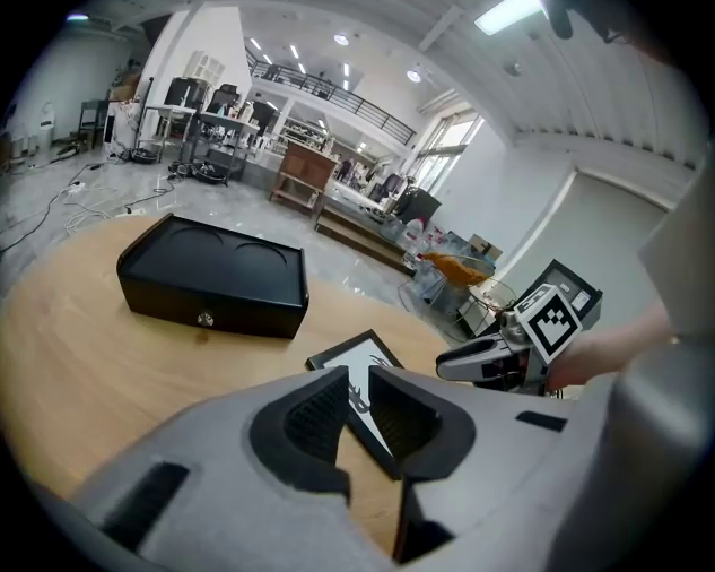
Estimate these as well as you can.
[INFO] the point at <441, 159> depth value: 390 cm
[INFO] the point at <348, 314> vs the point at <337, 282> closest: the point at <348, 314>
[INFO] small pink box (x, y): not in this picture
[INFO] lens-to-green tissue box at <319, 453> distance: not in frame
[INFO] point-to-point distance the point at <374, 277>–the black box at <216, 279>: 155 cm
